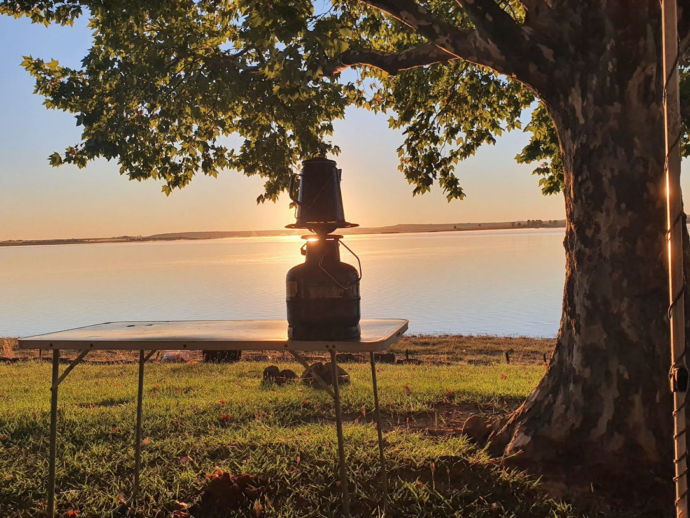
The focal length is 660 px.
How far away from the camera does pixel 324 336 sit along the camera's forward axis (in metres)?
3.71

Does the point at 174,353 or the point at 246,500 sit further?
the point at 174,353

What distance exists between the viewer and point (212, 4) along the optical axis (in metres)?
9.04

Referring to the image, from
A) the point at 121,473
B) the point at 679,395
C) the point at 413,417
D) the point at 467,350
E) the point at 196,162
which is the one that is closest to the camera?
the point at 679,395

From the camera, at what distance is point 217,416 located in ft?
23.3

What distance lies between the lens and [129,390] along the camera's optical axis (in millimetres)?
9080

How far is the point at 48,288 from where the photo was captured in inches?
2294

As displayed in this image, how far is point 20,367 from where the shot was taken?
12294mm

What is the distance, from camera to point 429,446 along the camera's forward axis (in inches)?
214

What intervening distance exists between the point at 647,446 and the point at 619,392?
0.42 m

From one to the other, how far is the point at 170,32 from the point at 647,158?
226 inches

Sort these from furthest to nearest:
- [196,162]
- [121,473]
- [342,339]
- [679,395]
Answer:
1. [196,162]
2. [121,473]
3. [342,339]
4. [679,395]

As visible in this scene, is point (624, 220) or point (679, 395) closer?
point (679, 395)

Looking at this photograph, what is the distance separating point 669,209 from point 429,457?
299 centimetres

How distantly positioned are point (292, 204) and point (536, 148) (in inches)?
207

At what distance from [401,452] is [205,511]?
5.27ft

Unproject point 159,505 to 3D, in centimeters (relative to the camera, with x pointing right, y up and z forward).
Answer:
(-130, -172, 464)

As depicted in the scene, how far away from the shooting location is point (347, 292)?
376 centimetres

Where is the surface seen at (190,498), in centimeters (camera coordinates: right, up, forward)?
(-111, -172, 476)

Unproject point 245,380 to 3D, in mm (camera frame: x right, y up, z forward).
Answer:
(-1463, -1786, 9728)

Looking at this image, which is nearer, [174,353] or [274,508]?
[274,508]

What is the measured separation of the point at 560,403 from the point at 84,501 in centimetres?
360

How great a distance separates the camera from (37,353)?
16131mm
